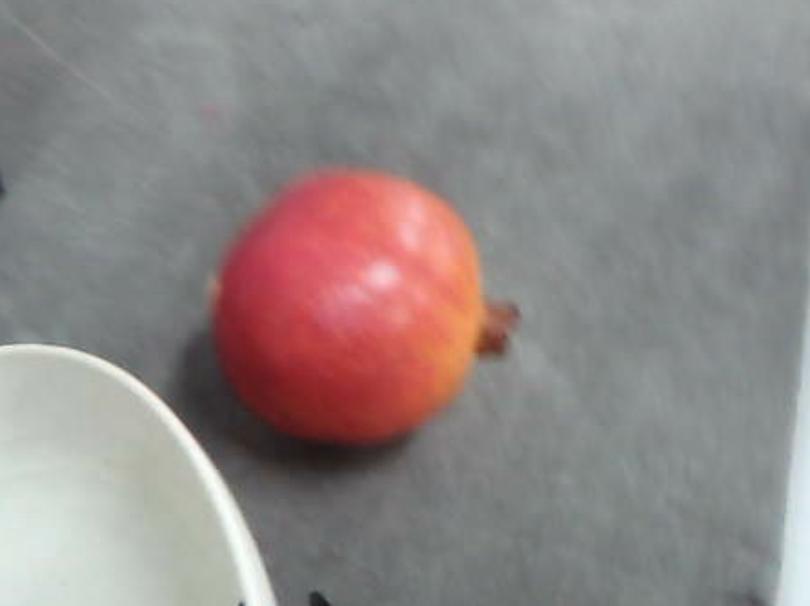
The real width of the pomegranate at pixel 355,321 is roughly 8.3 cm.
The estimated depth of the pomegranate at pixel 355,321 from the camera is 22.0 cm.
